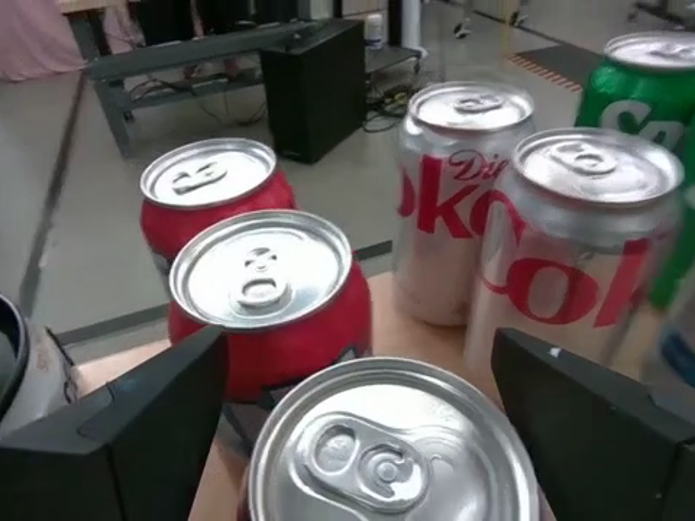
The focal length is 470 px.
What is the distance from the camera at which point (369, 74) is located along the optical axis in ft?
9.592

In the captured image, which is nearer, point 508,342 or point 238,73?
point 508,342

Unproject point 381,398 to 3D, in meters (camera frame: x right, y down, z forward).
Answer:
(0.007, 0.030, 0.102)

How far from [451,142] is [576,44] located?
12.746 feet

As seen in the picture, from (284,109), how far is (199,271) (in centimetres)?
223.9

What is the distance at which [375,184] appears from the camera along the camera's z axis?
221.5 centimetres

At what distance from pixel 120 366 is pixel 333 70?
228.5 cm

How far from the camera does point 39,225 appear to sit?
2.073 meters

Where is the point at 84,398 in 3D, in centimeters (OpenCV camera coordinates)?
(-3.9, 2.0, 6.7)

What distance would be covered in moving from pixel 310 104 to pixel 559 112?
143.9 cm

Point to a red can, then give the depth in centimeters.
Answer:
[390, 443], 9.4 centimeters

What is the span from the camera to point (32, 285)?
175.7 cm

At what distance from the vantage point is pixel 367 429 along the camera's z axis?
96 mm

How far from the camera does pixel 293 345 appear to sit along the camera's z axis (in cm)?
12.2

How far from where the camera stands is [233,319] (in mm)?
120

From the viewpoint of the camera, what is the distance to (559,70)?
10.191 feet

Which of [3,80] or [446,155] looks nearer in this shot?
[446,155]

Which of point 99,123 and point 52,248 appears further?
point 99,123
